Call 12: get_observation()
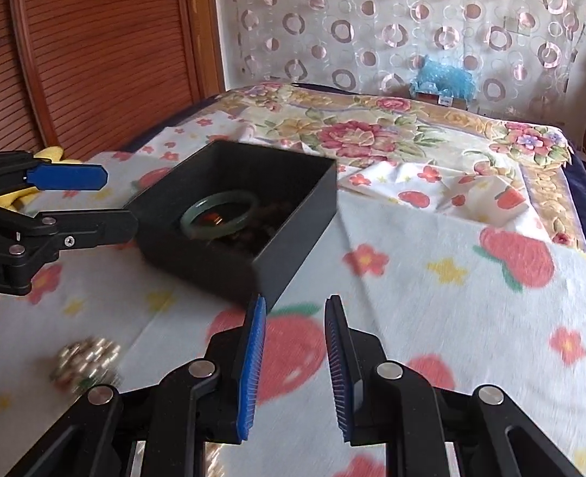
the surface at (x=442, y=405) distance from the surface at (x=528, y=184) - 101.4 cm
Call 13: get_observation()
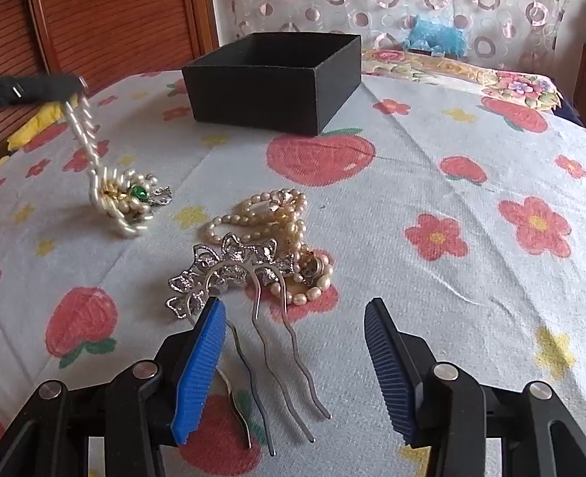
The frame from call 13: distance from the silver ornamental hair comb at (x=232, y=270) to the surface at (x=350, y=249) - 6.1 cm
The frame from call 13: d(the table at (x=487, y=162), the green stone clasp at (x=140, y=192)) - 24.9 cm
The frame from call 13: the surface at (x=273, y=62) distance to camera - 34.0 cm
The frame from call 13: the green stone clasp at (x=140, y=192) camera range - 20.1 cm
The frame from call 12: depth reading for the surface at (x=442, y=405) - 7.0 cm
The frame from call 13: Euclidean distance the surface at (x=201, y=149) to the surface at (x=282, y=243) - 13.6 cm
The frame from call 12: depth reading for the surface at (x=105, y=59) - 84.9 cm
